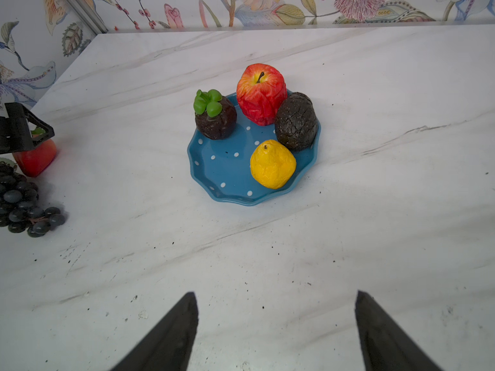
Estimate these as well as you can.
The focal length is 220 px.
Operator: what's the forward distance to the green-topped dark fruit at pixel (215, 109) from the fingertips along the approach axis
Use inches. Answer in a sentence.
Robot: The fingertips would draw even with the green-topped dark fruit at pixel (215, 109) after a forward move of 9.6 inches.
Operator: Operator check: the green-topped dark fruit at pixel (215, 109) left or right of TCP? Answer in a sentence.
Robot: Compared with the jaws, the green-topped dark fruit at pixel (215, 109) is off to the left.
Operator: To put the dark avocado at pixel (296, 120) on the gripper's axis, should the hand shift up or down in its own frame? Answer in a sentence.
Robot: In the gripper's frame, the vertical direction toward the dark avocado at pixel (296, 120) is up.
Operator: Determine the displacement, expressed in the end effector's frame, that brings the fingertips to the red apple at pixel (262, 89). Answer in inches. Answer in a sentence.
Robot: The TCP reaches the red apple at pixel (262, 89) after a tool-frame translation of 0.8 inches left, 2.6 inches up and 9.6 inches forward.
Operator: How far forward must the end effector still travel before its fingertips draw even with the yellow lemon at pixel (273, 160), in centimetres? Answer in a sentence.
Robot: The forward distance from the fingertips along the approach axis to the yellow lemon at pixel (273, 160) is 17.4 centimetres.
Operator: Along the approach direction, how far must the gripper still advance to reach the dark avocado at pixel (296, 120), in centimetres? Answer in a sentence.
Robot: To be level with the dark avocado at pixel (296, 120), the gripper must still advance 20.8 centimetres.
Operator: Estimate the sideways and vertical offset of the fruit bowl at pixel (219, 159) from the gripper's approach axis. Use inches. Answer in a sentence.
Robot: In the gripper's frame, pointing the fingers straight at the fruit bowl at pixel (219, 159) calls for a shift of 3.5 inches left and 1.0 inches down.
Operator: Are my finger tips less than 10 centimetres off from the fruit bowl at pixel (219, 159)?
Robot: No
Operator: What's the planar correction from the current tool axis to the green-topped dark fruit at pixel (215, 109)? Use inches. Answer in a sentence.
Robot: The sideways and vertical offset from the gripper's axis to the green-topped dark fruit at pixel (215, 109) is 3.3 inches left and 1.7 inches up.
